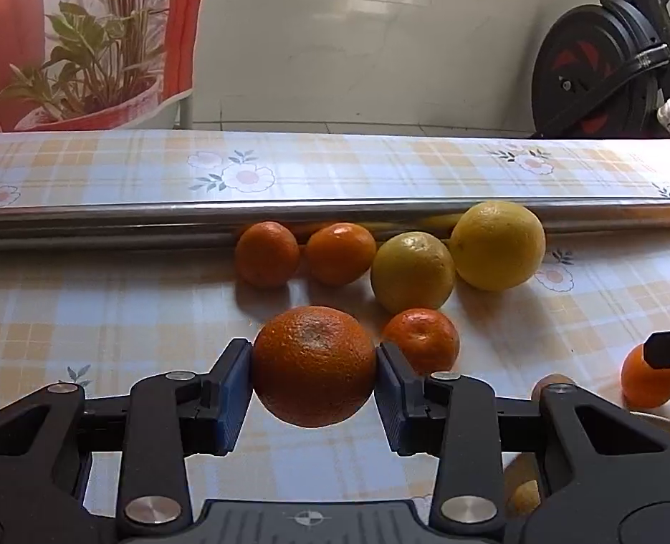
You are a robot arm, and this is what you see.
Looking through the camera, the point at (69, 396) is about 3 inches away.
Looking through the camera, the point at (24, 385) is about 9 inches away.
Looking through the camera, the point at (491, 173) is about 18 inches away.
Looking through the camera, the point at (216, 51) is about 50 inches away.
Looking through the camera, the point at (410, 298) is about 11 inches away.
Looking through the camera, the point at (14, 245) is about 11 inches away.
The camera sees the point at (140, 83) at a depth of 39 inches.
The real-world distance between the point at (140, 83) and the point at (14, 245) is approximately 32 inches.
